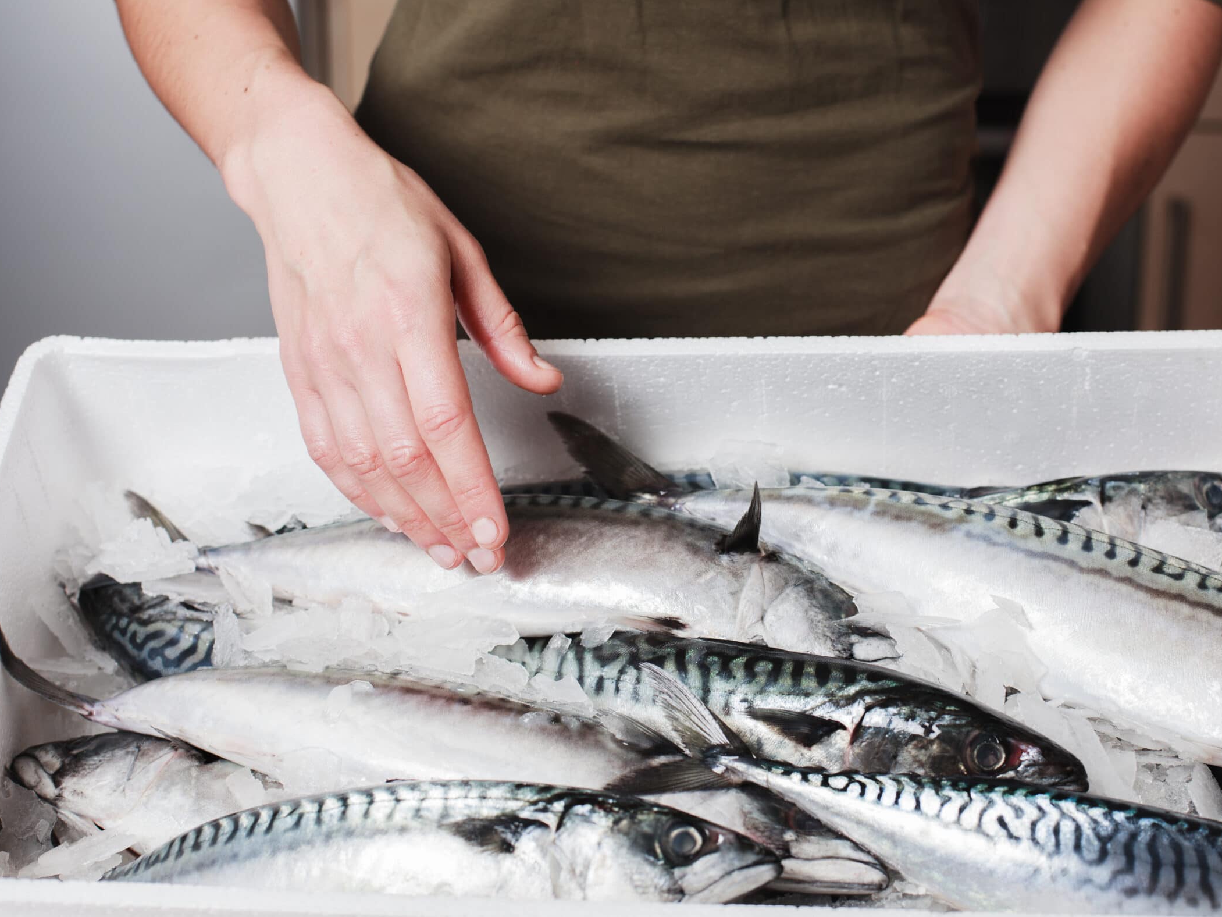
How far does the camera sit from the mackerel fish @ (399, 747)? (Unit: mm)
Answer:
524mm
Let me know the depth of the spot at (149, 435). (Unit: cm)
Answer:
70.6cm
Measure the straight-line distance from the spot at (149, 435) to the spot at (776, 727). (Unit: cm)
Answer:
36.5cm
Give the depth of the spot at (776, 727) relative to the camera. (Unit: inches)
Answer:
20.7in
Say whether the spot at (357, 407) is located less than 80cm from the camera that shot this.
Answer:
Yes
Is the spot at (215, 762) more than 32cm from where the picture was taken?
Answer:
Yes
